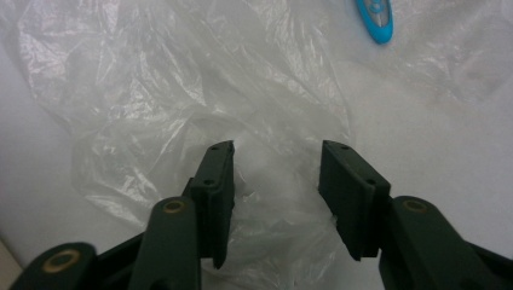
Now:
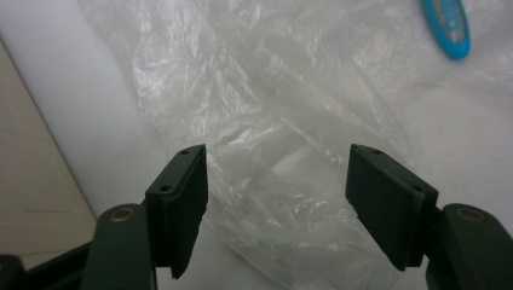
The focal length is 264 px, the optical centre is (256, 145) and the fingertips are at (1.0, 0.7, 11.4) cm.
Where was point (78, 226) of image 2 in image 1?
out of view
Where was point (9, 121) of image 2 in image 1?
out of view
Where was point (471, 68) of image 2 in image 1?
[393, 53]
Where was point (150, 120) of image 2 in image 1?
[49, 104]
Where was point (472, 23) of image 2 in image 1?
[394, 9]
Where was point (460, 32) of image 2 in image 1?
[384, 15]
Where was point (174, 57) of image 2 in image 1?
[85, 28]
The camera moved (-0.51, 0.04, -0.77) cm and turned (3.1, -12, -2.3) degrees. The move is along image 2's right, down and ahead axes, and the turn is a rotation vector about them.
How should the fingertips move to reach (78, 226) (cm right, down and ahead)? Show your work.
Match in image 1: out of view, so can't triangulate
Depth by eye ≈ 11.4 cm
Right of the camera ≈ -7.8 cm
Down from the camera ≈ 3.6 cm
From the fingertips = (right, down, depth) - fingertips = (-7.8, 3.6, 11.4) - (1.0, 0.7, 11.4) = (-8.8, 2.9, 0.0) cm
Between the fingers? no
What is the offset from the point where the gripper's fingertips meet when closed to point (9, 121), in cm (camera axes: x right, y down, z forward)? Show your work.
Match in image 1: out of view, so can't triangulate
Depth by eye ≈ 12.5 cm
Right of the camera ≈ -11.9 cm
Down from the camera ≈ -1.1 cm
From the fingertips = (right, down, depth) - fingertips = (-11.9, -1.1, 12.5) - (1.0, 0.7, 11.4) = (-12.9, -1.8, 1.1) cm
Between the fingers? no
